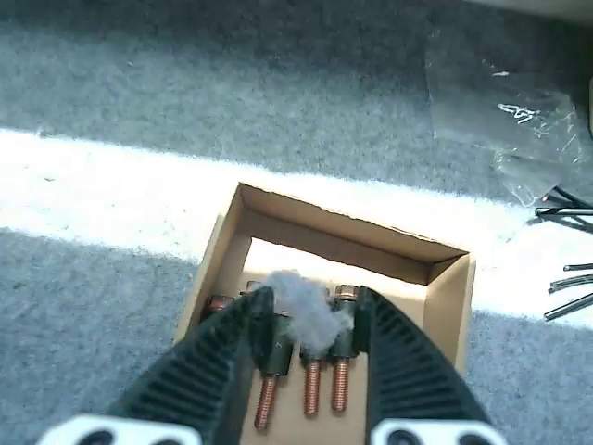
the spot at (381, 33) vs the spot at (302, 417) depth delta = 0.079 m
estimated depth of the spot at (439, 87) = 0.335 m
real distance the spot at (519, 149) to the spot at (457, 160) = 0.053 m
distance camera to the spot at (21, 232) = 0.259 m
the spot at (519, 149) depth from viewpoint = 0.331 m
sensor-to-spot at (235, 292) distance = 0.270 m
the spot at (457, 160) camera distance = 0.323 m
